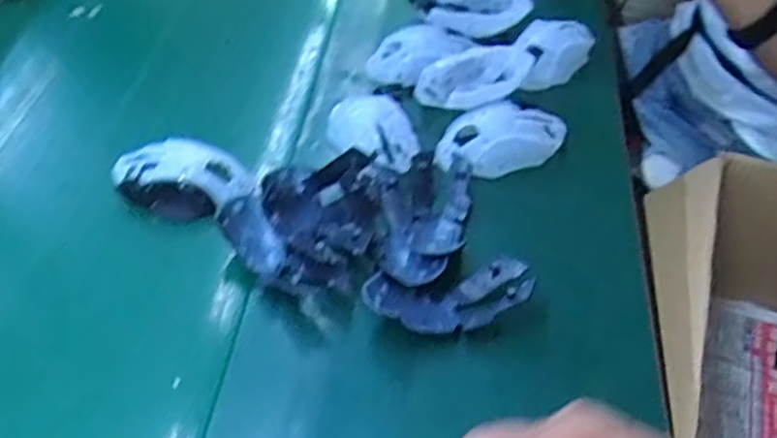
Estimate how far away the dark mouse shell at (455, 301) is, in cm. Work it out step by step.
Edge pixels: (363, 301), (535, 281)
True size ≈ 12.5 cm
Size in the image = √((535 − 363)² + (301 − 281)²) = 173 px
Focal length ≈ 730 px
Depth = focal length × true size ÷ size in the image = 730 × 12.5 ÷ 173 = 52.7 cm
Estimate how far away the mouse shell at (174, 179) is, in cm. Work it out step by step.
Edge pixels: (110, 172), (254, 187)
True size ≈ 12.4 cm
Size in the image = √((254 − 110)² + (187 − 172)²) = 145 px
Depth = focal length × true size ÷ size in the image = 730 × 12.4 ÷ 145 = 62.4 cm
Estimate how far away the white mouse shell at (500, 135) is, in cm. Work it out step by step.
Edge pixels: (434, 161), (564, 122)
True size ≈ 11.9 cm
Size in the image = √((564 − 434)² + (161 − 122)²) = 136 px
Depth = focal length × true size ÷ size in the image = 730 × 11.9 ÷ 136 = 63.9 cm
